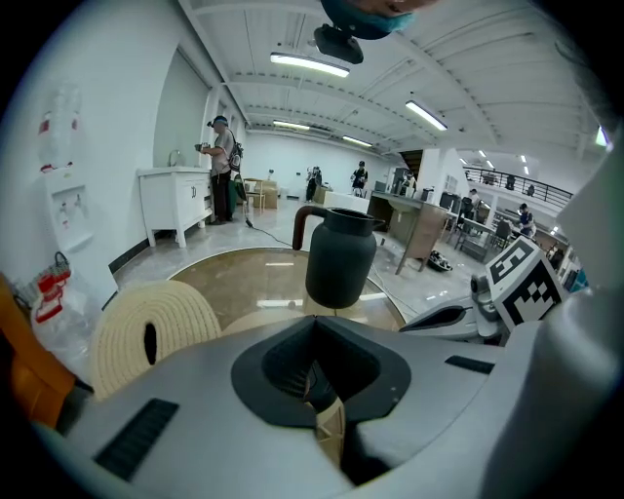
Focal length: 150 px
What is the depth value of point (218,192), in cm?
Answer: Approximately 194 cm.
distance point (380,171) and point (282,158)
I need it in cm.
Answer: Approximately 407 cm.
How much distance separates the camera from point (302,179), in cm?
Answer: Approximately 541 cm.
Find the depth of point (405,151). I need it in cm.
Answer: Approximately 458 cm.
Verify: point (282,269) has smaller depth from the camera than point (232,144). True or false?
Answer: True.
How far do you reckon point (302,179) is from point (232,144), in cm?
Answer: Approximately 398 cm.
Between point (282,269) and point (405,151), what's the distance, in cm?
Answer: Approximately 665 cm.
Estimate the distance from the camera to point (282,158). I need it in cm.
Answer: Approximately 498 cm.
